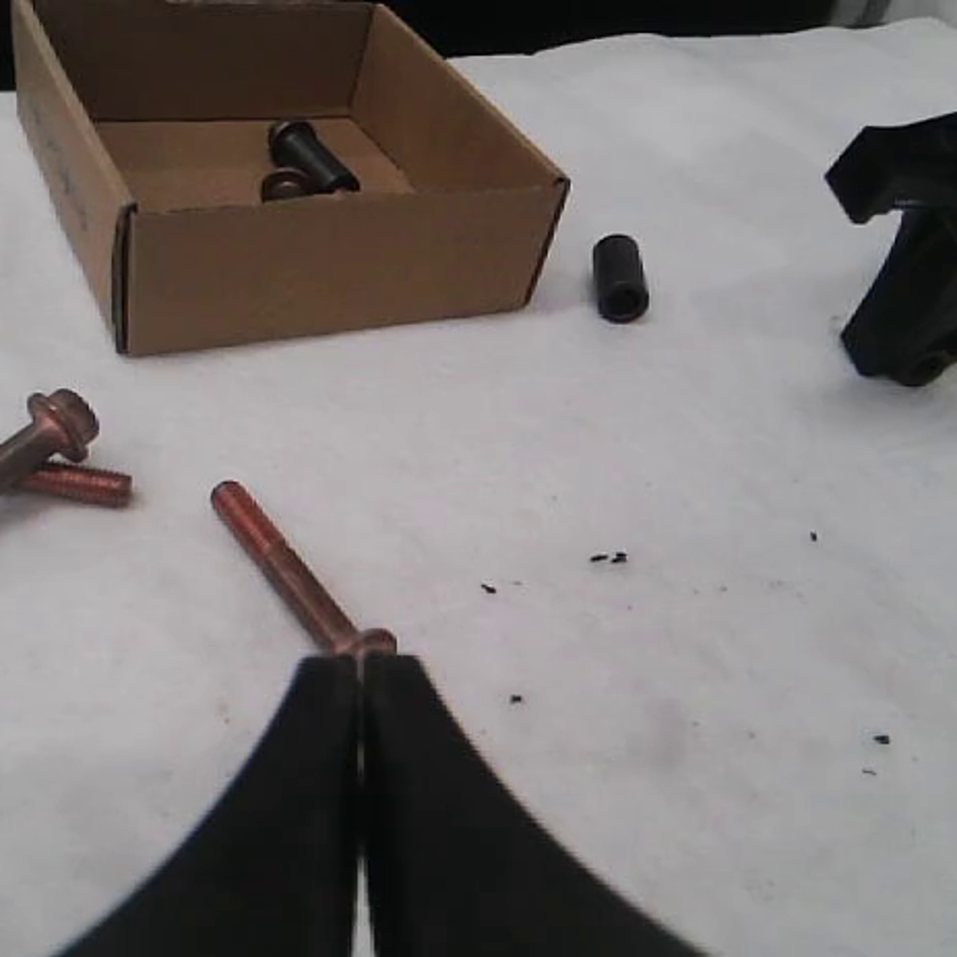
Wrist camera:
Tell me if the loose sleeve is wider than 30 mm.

no

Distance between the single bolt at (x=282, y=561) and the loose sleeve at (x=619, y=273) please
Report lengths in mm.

185 mm

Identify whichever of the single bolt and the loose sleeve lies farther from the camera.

the loose sleeve

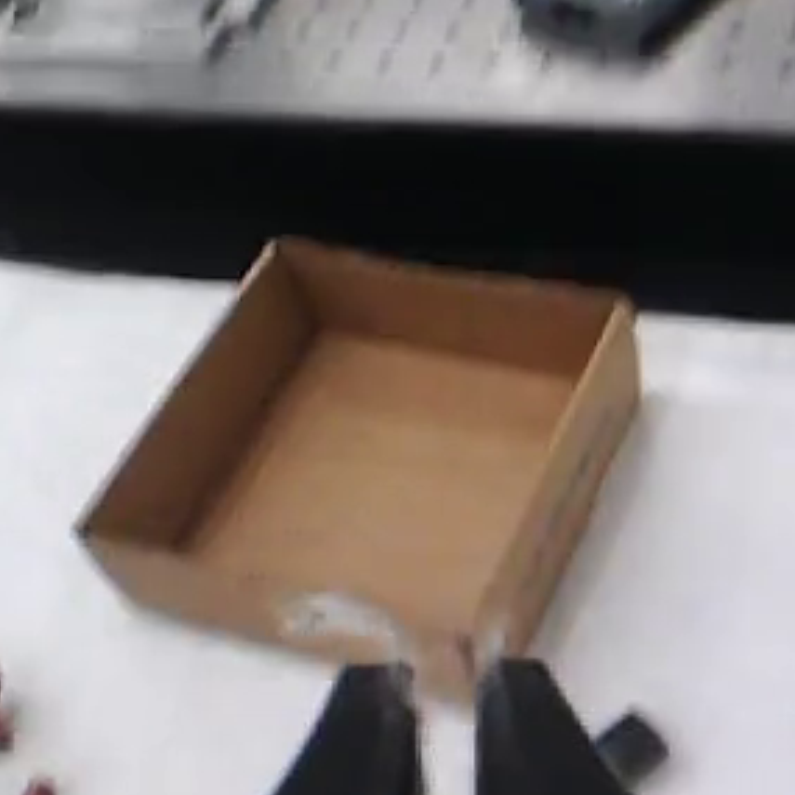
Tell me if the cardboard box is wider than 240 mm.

no

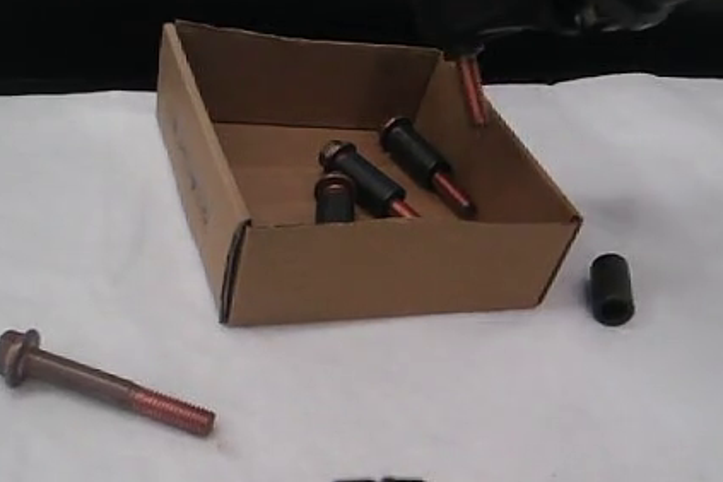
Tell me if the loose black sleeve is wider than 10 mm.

yes

